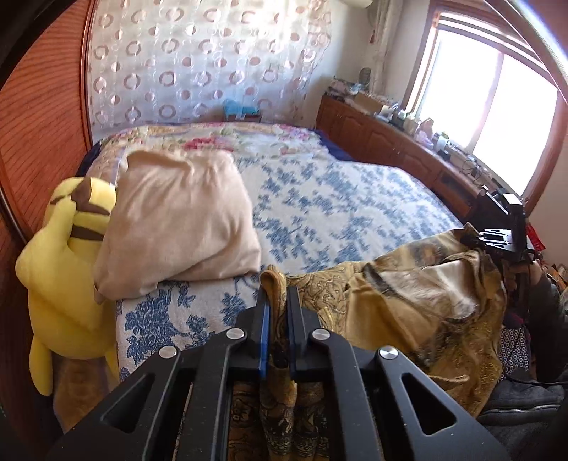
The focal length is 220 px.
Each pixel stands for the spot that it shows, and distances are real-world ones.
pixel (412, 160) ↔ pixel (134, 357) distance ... 170.9 cm
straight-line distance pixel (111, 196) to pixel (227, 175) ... 29.8 cm
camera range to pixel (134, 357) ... 12.4 cm
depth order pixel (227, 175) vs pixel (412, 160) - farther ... pixel (412, 160)
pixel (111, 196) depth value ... 35.1 cm
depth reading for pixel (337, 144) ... 192.5 cm
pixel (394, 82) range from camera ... 150.1 cm
